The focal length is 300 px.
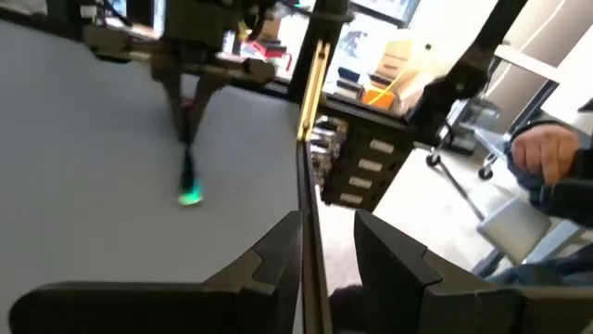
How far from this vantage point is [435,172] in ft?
8.389

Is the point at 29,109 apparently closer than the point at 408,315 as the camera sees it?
No

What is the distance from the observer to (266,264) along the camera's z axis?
6.6cm

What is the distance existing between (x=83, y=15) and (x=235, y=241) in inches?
17.03

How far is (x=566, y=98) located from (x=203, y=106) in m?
3.355

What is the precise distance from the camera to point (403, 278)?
67 millimetres

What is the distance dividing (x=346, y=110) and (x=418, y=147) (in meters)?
0.155

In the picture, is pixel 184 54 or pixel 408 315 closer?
pixel 408 315

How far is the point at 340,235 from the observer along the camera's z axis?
4.808 ft

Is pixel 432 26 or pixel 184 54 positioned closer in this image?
pixel 184 54

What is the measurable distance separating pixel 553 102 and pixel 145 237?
136.71 inches

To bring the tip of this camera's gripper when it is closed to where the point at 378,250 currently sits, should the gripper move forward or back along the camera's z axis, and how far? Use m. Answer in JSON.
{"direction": "back", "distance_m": 0.028}

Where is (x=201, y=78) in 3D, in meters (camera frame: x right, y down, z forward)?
(-0.102, -0.095, 0.311)

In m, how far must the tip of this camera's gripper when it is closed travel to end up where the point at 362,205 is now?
0.531

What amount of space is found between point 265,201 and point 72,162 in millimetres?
172

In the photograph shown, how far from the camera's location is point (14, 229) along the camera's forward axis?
198 mm

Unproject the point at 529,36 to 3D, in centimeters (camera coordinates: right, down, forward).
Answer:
(212.8, -123.2, 274.2)

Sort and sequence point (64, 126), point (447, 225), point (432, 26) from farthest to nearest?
point (432, 26)
point (447, 225)
point (64, 126)

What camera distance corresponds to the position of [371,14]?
9.772 feet

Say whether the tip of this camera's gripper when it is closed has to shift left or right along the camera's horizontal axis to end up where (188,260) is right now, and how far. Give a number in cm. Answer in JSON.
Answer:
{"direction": "left", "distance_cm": 9.2}

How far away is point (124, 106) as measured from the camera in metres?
0.349

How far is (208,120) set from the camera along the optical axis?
386 millimetres

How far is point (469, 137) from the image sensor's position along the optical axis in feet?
10.059

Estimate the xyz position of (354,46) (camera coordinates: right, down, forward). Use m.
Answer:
(0.586, -1.309, 3.180)

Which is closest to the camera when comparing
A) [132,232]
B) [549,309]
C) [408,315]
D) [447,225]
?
[549,309]

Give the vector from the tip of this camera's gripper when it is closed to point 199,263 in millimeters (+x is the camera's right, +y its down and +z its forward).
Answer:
(-84, 51, 112)

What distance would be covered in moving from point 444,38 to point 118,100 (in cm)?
308.9
